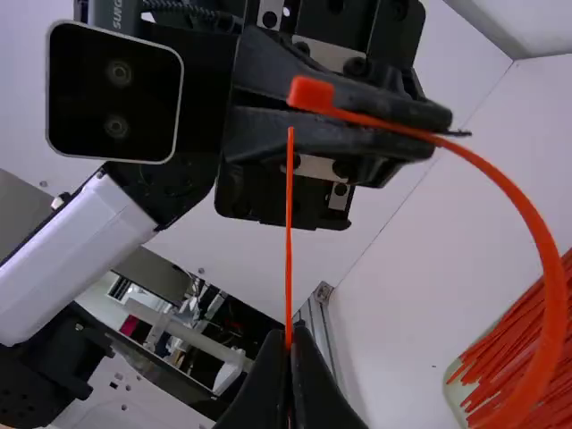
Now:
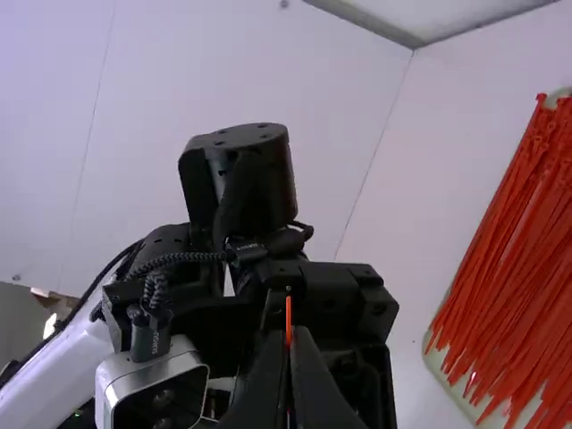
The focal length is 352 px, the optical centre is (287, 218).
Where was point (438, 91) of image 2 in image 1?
[534, 110]
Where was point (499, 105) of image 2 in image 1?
out of view
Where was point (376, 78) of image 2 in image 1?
[464, 81]
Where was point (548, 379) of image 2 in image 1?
out of view
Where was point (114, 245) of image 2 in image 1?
hidden
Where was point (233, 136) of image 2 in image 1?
moved
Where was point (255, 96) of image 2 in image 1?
hidden
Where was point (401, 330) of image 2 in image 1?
[422, 350]
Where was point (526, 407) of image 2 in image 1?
out of view
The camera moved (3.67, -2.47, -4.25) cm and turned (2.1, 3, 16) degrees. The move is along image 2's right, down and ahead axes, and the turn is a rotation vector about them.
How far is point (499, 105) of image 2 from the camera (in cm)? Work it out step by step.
Match in image 1: out of view, so can't triangulate
Depth by eye: about 48.7 cm
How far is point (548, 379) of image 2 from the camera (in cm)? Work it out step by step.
Match in image 1: out of view, so can't triangulate
Depth by eye: about 32.5 cm
